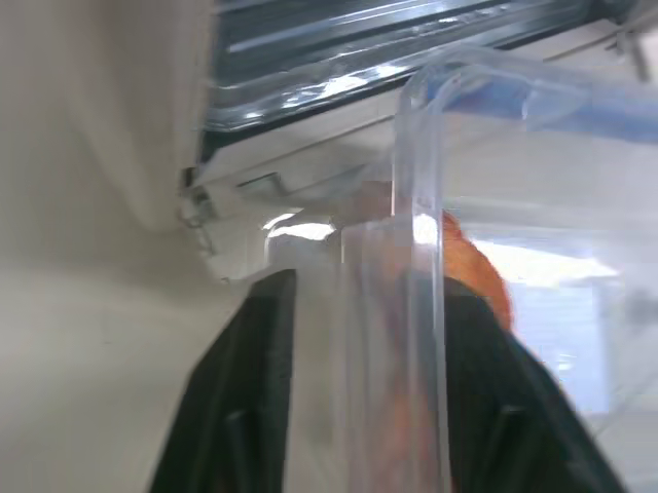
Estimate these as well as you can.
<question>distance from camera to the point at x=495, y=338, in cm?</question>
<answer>7.0 centimetres.</answer>
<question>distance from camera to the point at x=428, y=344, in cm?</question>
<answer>7.5 centimetres.</answer>
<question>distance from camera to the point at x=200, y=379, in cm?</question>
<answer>6.8 centimetres.</answer>
